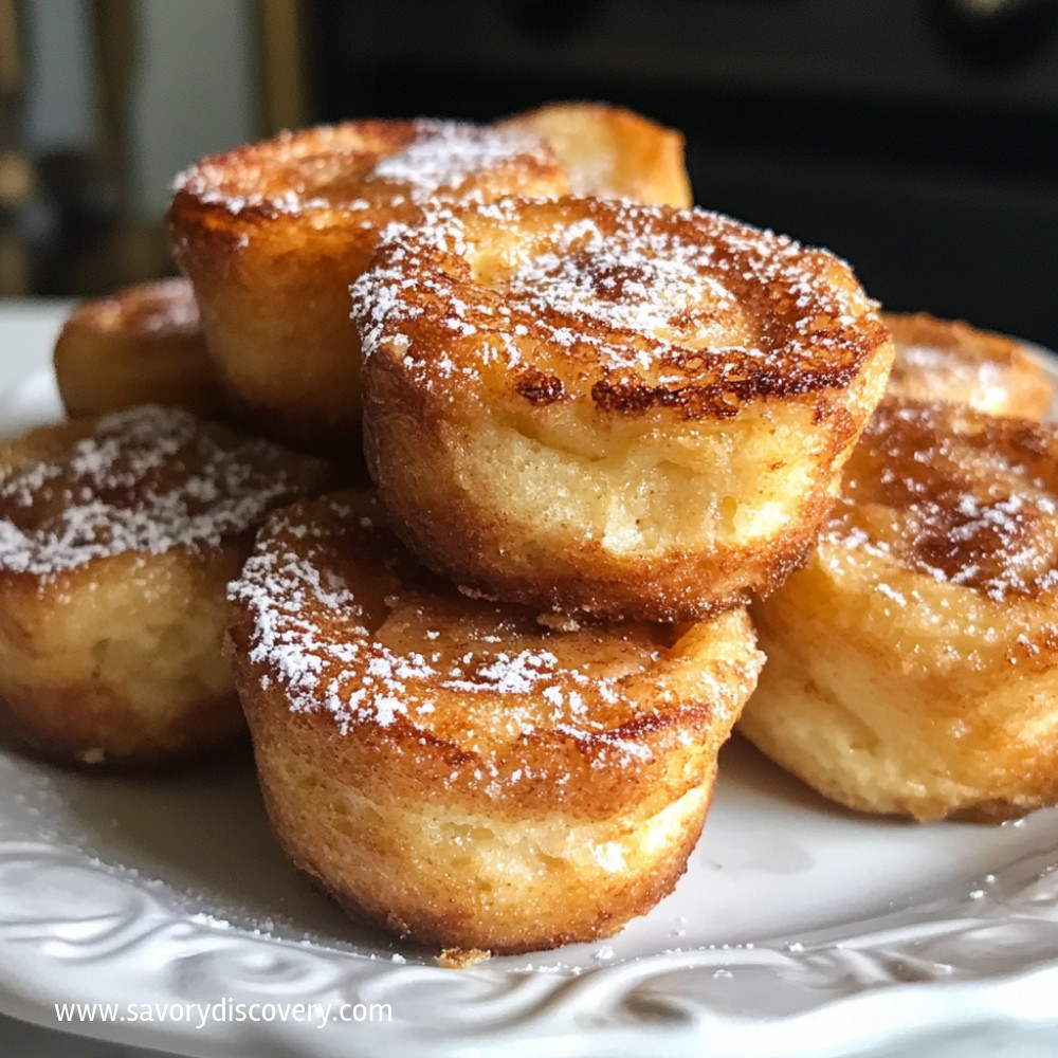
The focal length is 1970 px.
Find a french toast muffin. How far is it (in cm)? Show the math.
Position in the image: (610, 401)
Opposite edges: (365, 384), (864, 418)
Size in the image = sqrt((864 - 365)^2 + (418 - 384)^2) = 500 px
Actual size ≈ 5.2 cm
Distance = focal length * actual size / size in the image = 1970 * 5.2 / 500 = 20.5 cm
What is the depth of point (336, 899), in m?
0.206
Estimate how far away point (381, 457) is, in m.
0.210
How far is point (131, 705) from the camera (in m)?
0.227
